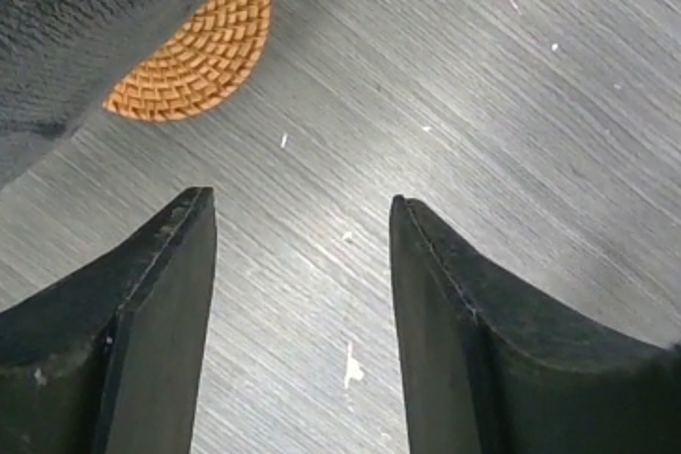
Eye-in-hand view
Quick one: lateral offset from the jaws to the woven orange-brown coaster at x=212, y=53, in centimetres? Left: 4.5cm
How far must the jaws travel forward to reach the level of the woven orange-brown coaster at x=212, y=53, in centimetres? 16.4cm
